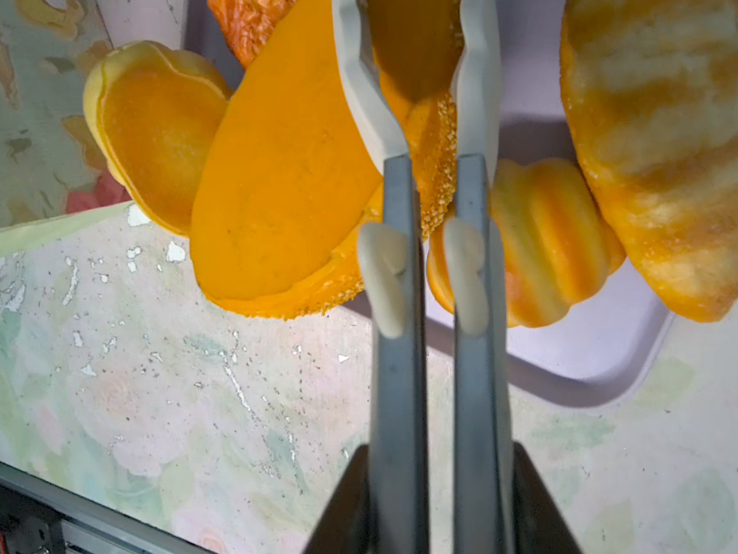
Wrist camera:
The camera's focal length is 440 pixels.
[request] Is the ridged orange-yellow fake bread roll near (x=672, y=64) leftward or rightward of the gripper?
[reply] Pretty sure it's right.
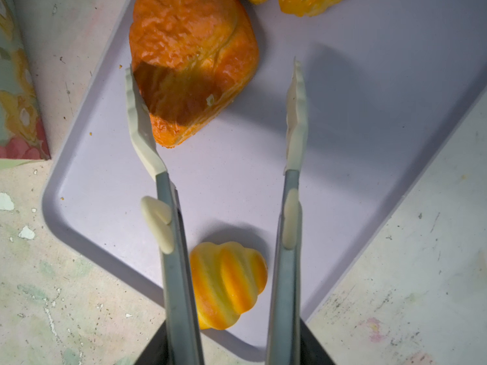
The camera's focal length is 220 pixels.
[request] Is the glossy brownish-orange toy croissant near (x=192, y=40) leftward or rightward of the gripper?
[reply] Pretty sure it's left.
